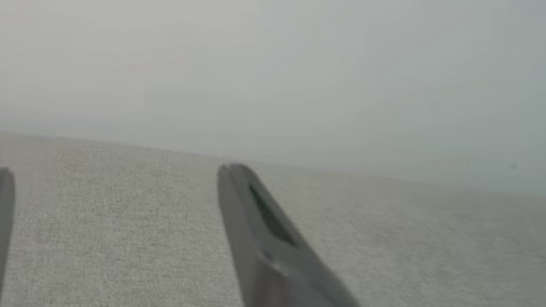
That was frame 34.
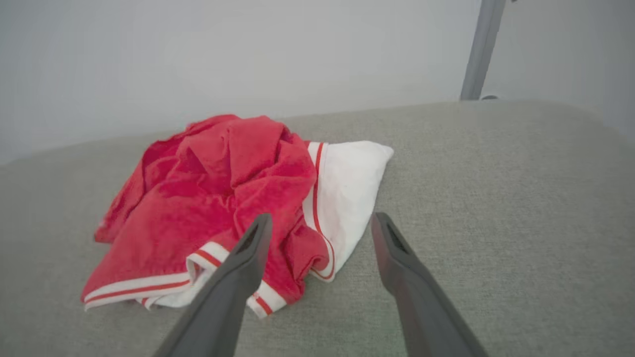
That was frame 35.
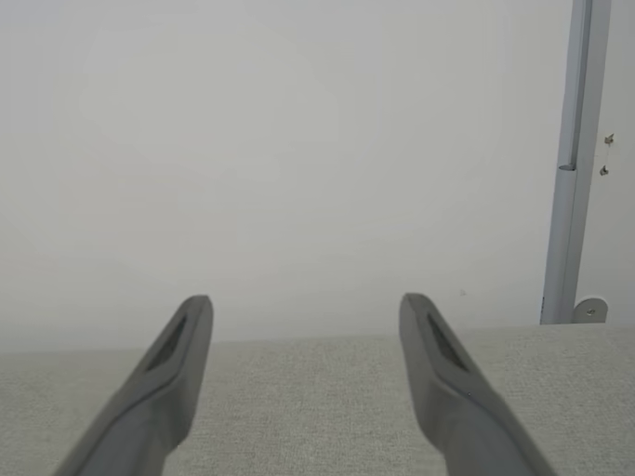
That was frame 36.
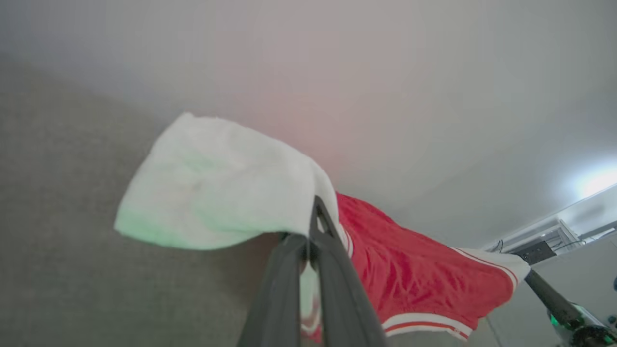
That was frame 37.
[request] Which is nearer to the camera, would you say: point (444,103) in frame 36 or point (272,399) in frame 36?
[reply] Point (272,399) in frame 36 is in front.
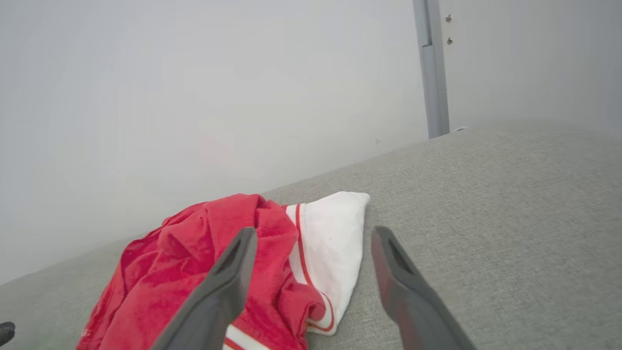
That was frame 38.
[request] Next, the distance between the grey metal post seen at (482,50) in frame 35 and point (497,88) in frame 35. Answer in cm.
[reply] Looks like 10.7 cm.
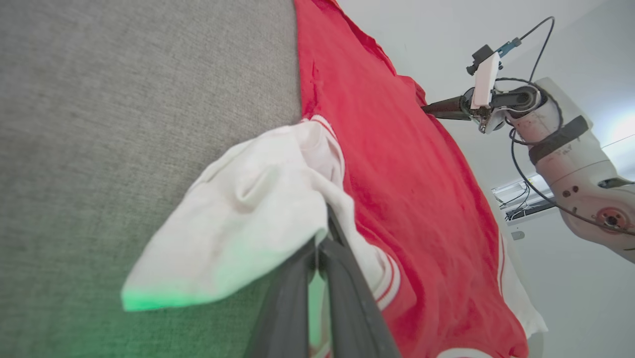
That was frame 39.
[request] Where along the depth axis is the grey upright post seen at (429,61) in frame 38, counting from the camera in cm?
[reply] The camera is 54.8 cm from the grey upright post seen at (429,61) in frame 38.
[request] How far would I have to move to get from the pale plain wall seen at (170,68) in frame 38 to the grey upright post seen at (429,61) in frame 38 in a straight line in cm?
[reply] roughly 47.1 cm
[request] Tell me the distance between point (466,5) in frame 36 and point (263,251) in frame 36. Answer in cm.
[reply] 34.7 cm or so.
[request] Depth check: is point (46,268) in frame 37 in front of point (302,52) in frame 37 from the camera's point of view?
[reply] yes
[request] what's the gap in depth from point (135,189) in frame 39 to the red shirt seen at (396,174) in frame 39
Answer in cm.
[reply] 10.9 cm behind.
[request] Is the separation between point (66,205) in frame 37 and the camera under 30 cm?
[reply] yes
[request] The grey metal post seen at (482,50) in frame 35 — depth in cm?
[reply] 46.5 cm, roughly.
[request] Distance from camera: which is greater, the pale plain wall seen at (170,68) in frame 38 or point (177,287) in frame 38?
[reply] The pale plain wall seen at (170,68) in frame 38 is the more distant one.
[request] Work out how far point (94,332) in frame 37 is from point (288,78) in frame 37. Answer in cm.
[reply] Around 29.7 cm.
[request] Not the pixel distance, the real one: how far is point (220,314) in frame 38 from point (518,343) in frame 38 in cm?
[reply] I get 16.9 cm.
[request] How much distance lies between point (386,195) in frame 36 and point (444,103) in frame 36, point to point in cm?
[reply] Estimated: 11.9 cm.
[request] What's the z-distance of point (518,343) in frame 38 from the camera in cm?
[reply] I'd say 15.0 cm.
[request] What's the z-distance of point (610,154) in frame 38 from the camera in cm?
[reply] 25.7 cm or so.
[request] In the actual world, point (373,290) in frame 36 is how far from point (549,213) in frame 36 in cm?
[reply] approx 22.4 cm
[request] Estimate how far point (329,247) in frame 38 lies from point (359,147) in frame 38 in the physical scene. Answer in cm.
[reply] Just about 37.1 cm.
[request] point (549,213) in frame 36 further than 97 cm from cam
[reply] no
